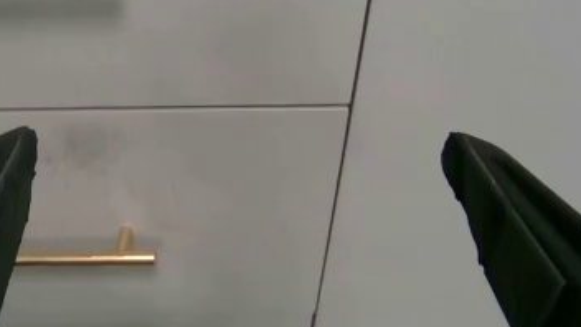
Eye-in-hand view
Tell me how far into the scene the drawer fronts at (x=91, y=28) sits, measured from the camera. Answer: 264 mm
Of the surface at (x=329, y=288) and the surface at (x=164, y=9), which one is farther from the camera? Answer: the surface at (x=329, y=288)
From this vantage point, how far off is the surface at (x=413, y=98)? Answer: 320 mm
So is the surface at (x=245, y=208) further from the camera than 600 mm, would you say? Answer: no
Nearer to camera: the surface at (x=15, y=75), or the surface at (x=172, y=161)? Answer: the surface at (x=15, y=75)
Please estimate how far the surface at (x=172, y=161) lies from the drawer fronts at (x=91, y=28). Answer: 97 mm
From the surface at (x=329, y=288), how far is the surface at (x=492, y=86)? Answer: 194 mm
I'd like the distance from the camera to the surface at (x=492, y=86). Answer: 322 mm
